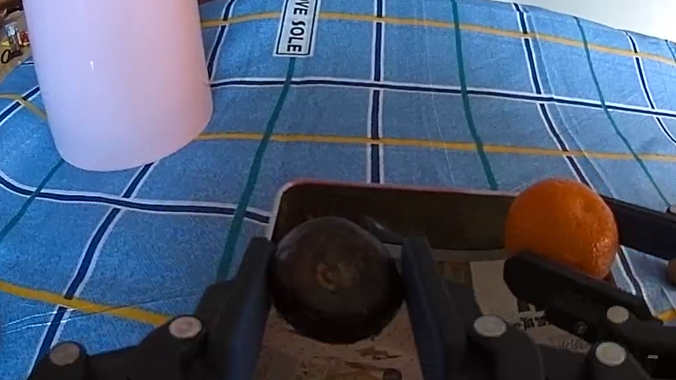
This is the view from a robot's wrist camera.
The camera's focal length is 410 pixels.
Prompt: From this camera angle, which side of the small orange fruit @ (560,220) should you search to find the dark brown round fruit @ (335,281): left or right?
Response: Left.

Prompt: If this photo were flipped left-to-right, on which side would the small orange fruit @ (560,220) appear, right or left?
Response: Left.

